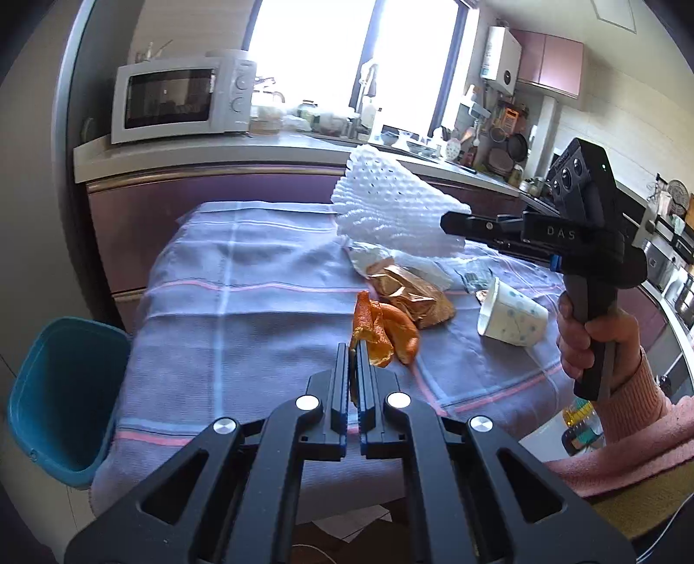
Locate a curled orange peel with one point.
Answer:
(372,330)

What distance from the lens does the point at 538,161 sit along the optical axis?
160.4 centimetres

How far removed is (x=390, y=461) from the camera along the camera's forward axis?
5.89 inches

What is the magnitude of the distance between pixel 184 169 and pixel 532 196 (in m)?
2.043

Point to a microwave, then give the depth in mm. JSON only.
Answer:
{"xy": [182, 97], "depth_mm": 515}

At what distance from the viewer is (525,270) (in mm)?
490

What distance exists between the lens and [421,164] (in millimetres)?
892

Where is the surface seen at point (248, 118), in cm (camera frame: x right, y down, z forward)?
(-31.6, -50.7, 68.1)

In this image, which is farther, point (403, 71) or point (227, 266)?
point (403, 71)

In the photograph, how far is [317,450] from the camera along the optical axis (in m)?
0.066

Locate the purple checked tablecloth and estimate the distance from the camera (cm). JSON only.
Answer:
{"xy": [242, 304], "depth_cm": 23.8}

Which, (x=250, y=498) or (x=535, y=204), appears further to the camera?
(x=535, y=204)

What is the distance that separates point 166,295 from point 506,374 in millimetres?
356

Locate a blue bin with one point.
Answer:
(56,398)

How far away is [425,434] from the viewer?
0.063m

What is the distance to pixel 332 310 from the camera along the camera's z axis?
264mm

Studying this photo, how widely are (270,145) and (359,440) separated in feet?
2.126

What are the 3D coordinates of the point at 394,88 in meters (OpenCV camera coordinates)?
(0.285, -1.205, 1.349)

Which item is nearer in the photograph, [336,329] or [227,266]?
[336,329]

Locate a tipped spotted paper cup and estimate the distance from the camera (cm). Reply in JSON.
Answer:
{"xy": [511, 317], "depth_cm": 25.9}

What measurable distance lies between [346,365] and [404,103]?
1.834 m

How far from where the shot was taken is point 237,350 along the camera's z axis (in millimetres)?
196

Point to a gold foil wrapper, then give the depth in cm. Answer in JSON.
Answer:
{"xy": [413, 296], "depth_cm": 28.6}
